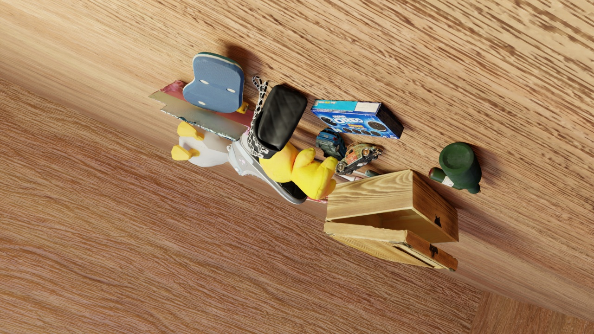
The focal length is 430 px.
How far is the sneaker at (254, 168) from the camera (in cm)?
116.7
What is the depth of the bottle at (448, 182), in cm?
85.6
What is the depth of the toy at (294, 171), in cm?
96.5
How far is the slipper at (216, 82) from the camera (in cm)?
79.8
